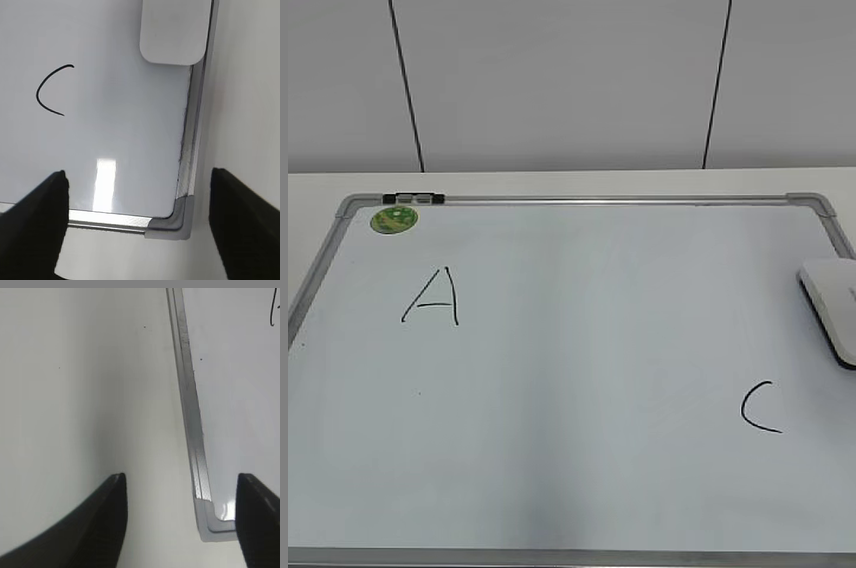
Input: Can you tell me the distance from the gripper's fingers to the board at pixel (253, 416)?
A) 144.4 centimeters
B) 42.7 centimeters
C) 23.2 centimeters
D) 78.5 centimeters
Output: C
